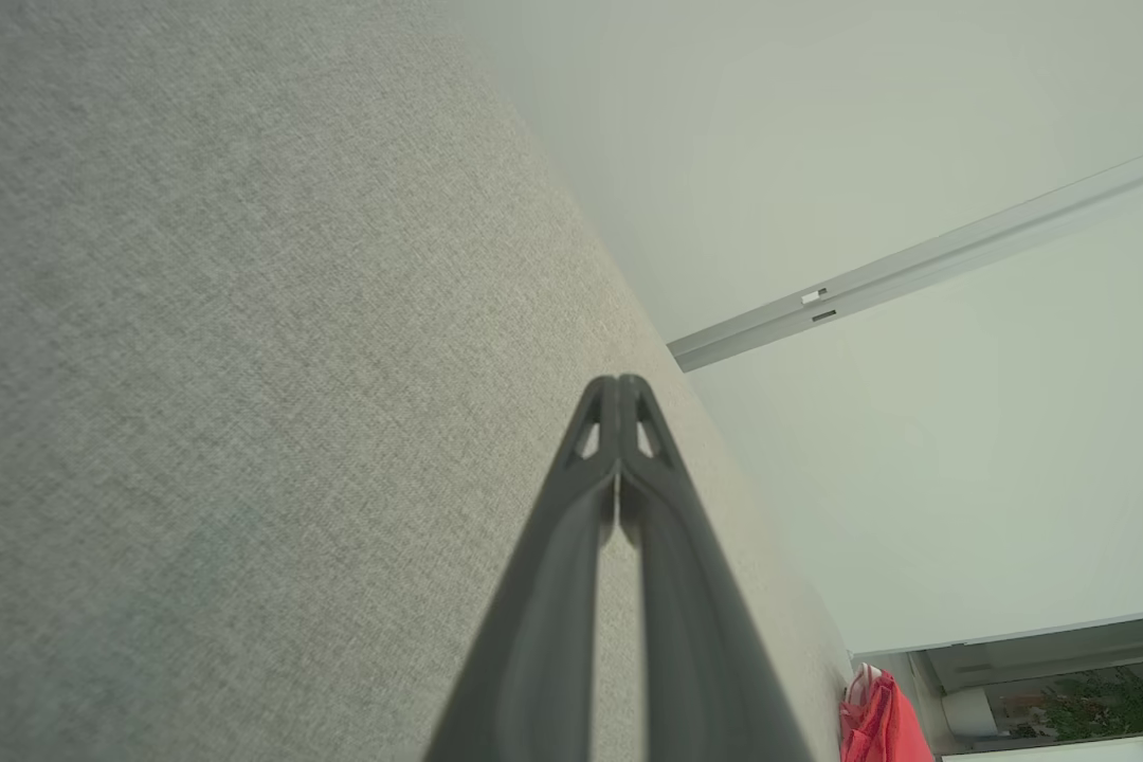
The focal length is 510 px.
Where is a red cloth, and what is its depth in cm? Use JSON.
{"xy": [880, 726], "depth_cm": 48.2}
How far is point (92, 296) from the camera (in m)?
0.121
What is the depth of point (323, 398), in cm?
16.3
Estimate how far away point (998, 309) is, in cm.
72.0
